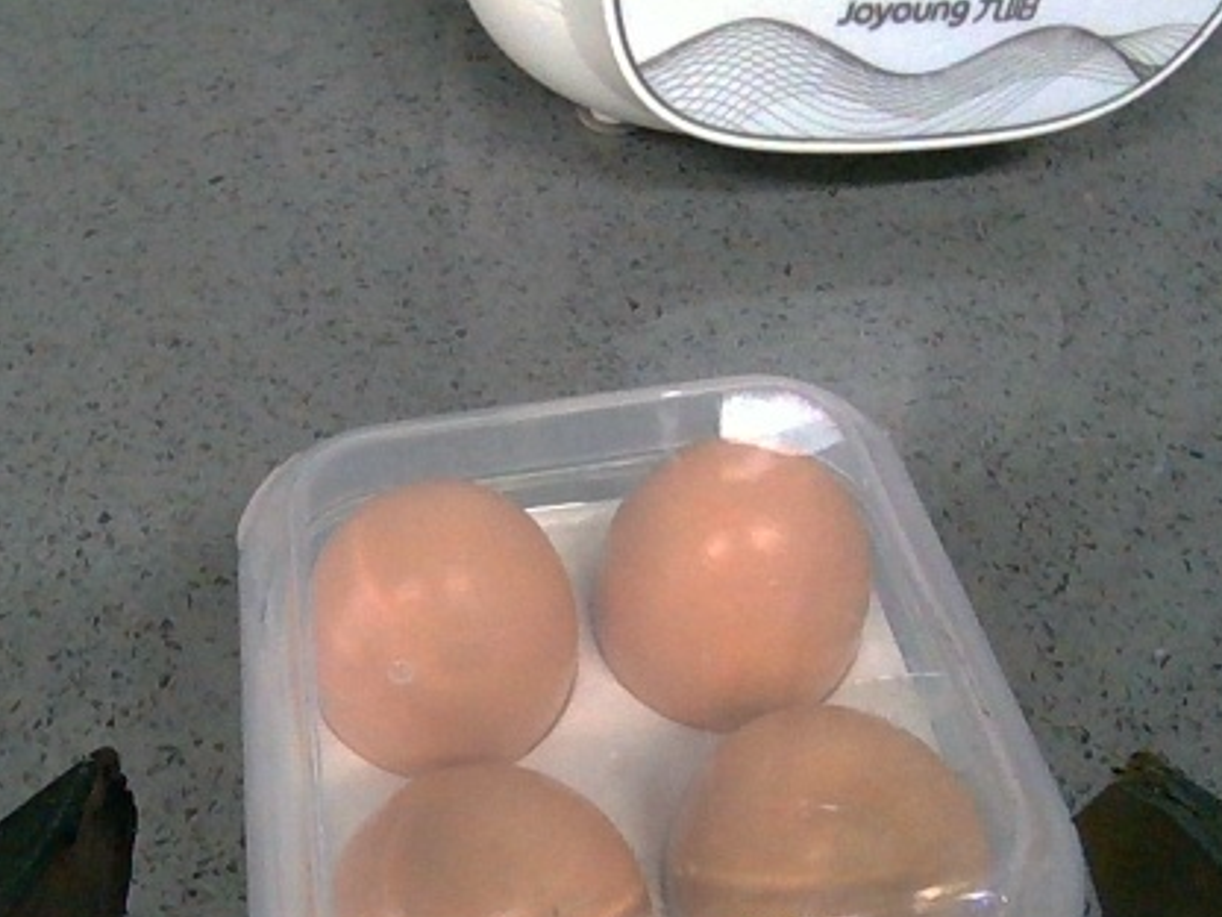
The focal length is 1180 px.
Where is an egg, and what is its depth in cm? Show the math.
Location: (729, 603)
Opposite edges: (705, 726), (761, 449)
Apparent span = √((761 - 705)² + (726 - 449)²) = 283 px
Real span ≈ 4.0 cm
Distance from the camera = focal length × real span / apparent span = 1180 × 4.0 / 283 = 16.7 cm
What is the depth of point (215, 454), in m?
0.248
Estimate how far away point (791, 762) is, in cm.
14.1
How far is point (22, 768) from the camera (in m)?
0.204
